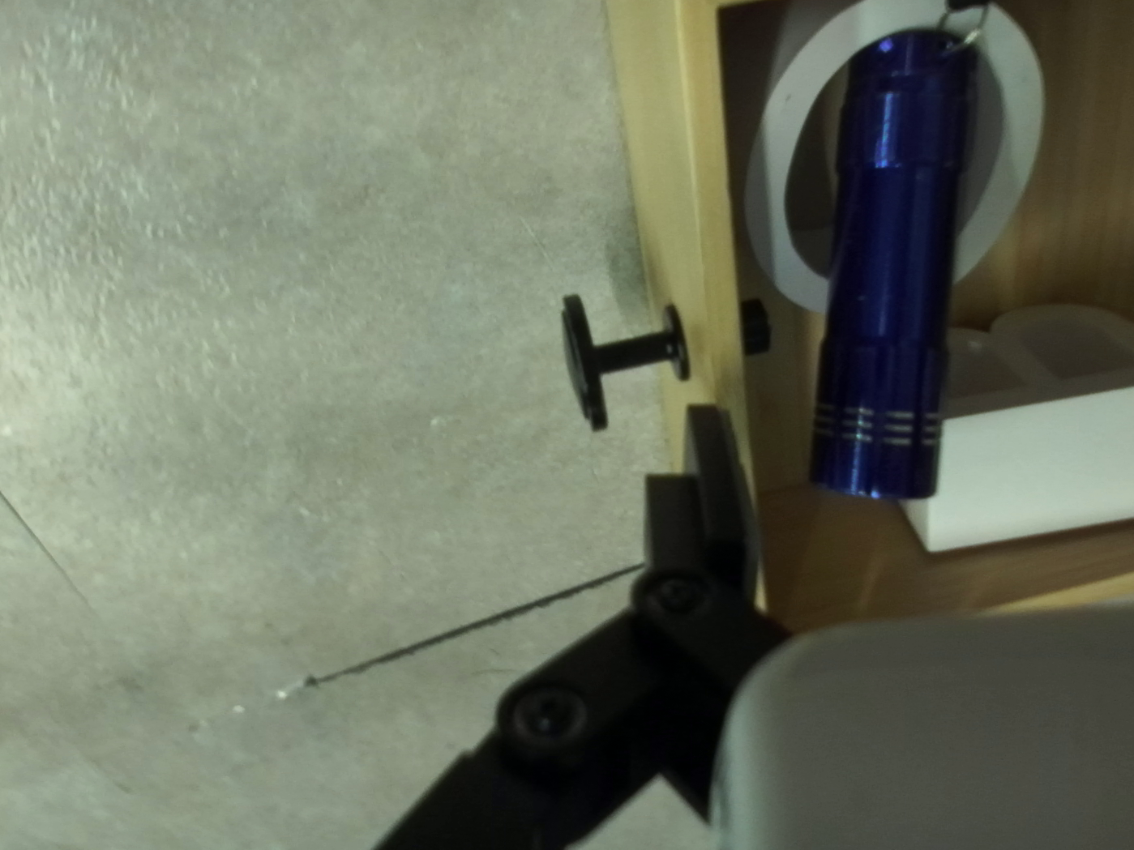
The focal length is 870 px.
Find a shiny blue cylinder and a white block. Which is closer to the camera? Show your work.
Shiny blue cylinder: pixel (911, 73), depth ≈ 15.8 cm
White block: pixel (1073, 399), depth ≈ 20.4 cm
Depths: 15.8 < 20.4
Answer: shiny blue cylinder
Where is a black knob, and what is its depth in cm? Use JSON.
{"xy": [656, 347], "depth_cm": 18.7}
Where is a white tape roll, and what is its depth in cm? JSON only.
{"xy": [835, 19], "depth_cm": 15.6}
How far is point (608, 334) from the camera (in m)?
0.232
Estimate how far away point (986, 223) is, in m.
0.180
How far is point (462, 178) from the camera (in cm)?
20.4
